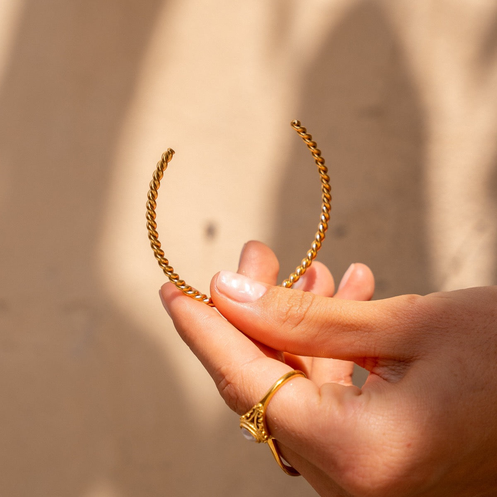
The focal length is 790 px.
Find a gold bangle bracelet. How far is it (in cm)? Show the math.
Pixel: (305, 260)
Opposite edges: (149, 239), (330, 198)
Apparent span = sqrt((330 - 149)**2 + (239 - 198)**2) = 186 px
Real span ~ 5.8 cm
Depth = focal length * real span / apparent span = 790 * 5.8 / 186 = 24.6 cm
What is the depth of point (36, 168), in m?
0.308
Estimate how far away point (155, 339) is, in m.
0.314
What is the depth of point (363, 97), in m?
0.317
